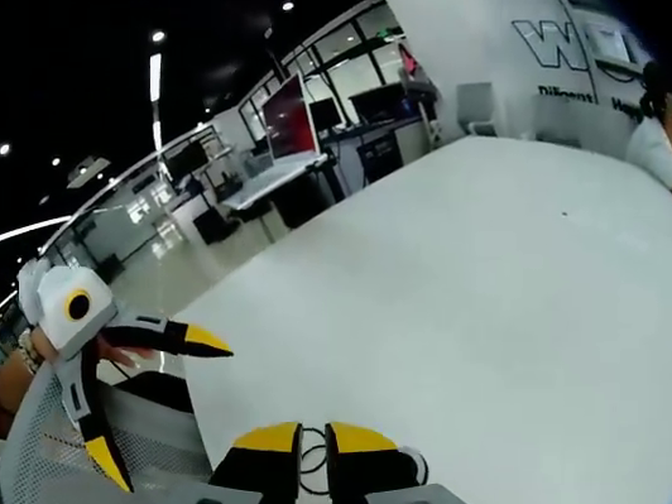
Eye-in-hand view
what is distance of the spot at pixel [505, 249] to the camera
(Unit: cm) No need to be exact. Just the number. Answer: 30
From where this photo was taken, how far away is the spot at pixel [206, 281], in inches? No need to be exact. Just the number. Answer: 98
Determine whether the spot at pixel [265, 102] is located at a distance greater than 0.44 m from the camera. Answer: Yep
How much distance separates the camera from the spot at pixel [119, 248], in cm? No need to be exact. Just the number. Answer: 405
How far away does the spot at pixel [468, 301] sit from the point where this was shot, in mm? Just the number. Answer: 259
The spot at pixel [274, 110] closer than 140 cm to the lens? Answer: Yep
